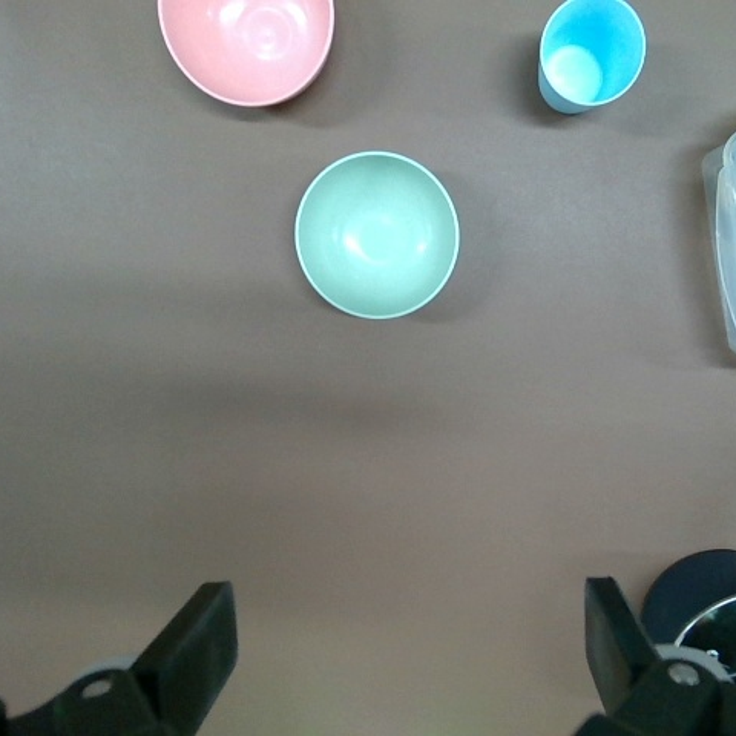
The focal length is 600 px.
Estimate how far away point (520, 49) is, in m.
0.509
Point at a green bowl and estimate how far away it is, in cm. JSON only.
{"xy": [377, 221], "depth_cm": 52.0}
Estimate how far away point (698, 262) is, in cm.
54.4
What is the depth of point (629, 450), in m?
0.581
